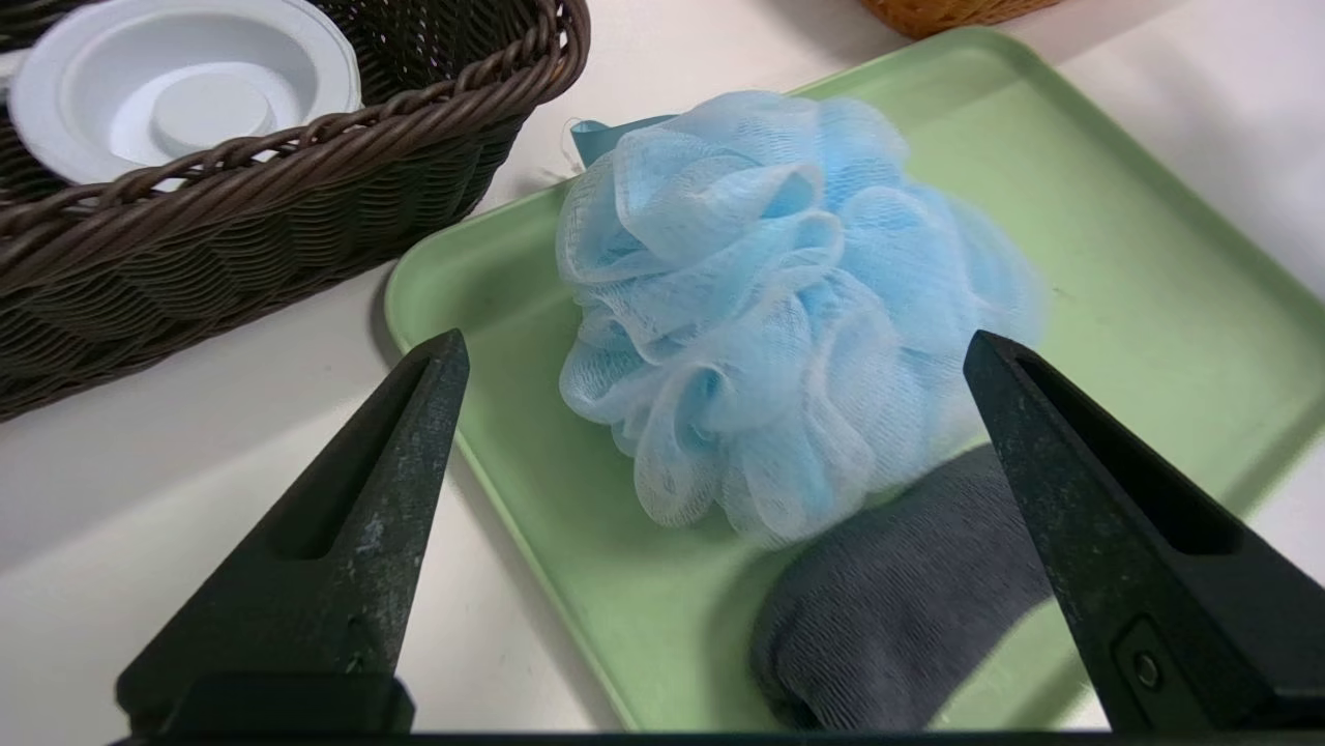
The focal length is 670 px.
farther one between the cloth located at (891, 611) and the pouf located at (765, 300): cloth
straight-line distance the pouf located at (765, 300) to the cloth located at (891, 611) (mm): 100
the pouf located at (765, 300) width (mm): 133
